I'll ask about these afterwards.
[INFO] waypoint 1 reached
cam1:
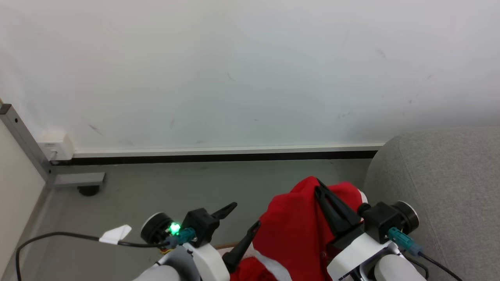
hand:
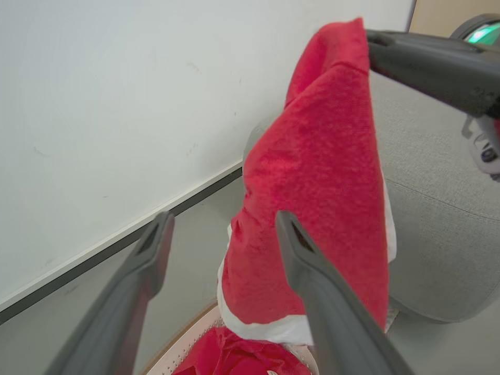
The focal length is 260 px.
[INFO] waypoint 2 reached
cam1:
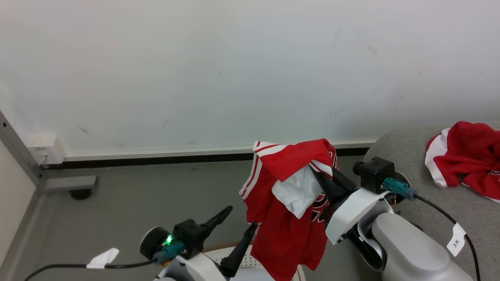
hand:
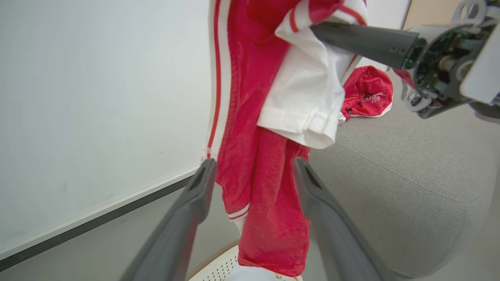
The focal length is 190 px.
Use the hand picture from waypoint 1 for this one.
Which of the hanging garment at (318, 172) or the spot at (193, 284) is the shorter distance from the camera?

hanging garment at (318, 172)

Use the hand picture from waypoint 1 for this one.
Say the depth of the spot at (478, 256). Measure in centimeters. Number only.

39.0

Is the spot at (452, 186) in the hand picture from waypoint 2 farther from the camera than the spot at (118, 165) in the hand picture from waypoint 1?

No

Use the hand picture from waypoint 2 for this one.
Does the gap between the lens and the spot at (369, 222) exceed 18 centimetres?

Yes

